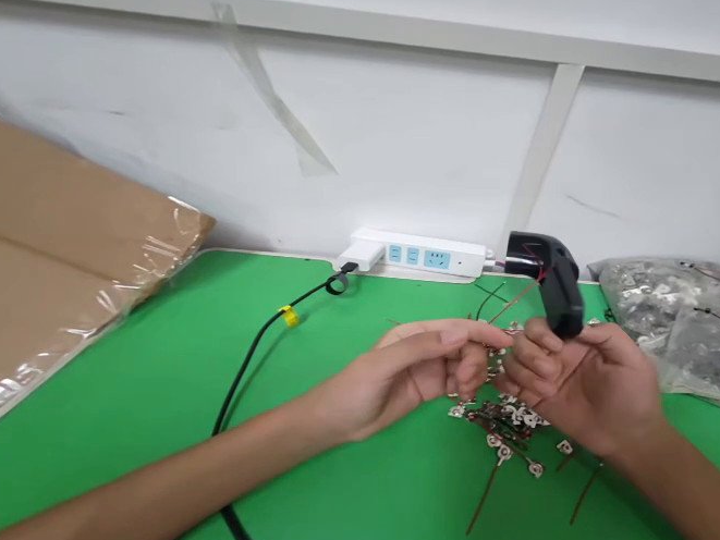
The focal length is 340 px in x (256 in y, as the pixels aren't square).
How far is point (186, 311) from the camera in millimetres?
439

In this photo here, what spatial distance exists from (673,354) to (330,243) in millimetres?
470

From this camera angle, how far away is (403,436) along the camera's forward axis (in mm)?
285

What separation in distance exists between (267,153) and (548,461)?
0.493m

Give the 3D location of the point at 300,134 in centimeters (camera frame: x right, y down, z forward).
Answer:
(-5.5, -19.0, 40.5)

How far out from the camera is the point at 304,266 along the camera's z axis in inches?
19.61

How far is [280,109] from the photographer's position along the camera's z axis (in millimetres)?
389

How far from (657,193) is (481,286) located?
0.904ft

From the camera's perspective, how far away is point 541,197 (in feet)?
1.249

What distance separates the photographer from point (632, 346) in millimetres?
188

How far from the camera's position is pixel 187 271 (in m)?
0.505

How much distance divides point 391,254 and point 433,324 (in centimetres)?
23.6

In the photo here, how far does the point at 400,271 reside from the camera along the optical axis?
0.485 meters

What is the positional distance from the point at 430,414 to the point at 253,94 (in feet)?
1.425

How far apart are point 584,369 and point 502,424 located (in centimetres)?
10.9

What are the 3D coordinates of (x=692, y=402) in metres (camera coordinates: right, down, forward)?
(0.321, 0.177, 0.257)

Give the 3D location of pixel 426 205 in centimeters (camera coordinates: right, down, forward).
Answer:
(8.6, -10.9, 43.8)

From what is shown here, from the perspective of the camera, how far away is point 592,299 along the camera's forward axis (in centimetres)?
39.6
